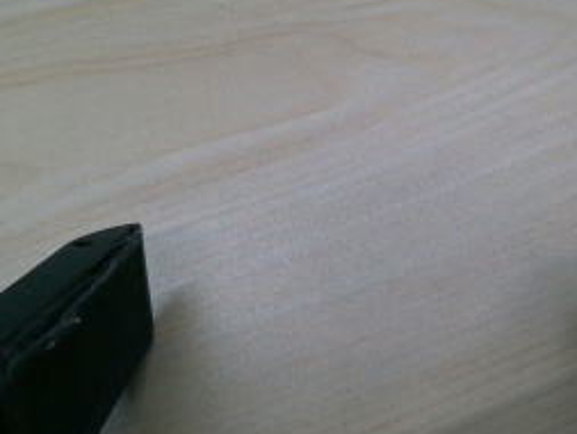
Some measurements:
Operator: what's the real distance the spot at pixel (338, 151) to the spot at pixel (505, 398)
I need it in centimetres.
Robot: approx. 7 centimeters
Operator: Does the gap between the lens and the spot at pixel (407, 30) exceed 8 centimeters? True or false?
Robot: true
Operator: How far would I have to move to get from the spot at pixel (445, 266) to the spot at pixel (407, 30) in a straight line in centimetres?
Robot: approx. 7 centimeters
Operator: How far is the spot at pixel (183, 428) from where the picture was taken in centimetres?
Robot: approx. 10 centimeters
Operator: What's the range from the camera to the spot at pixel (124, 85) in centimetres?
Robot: approx. 14 centimeters
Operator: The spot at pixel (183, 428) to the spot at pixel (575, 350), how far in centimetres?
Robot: approx. 8 centimeters
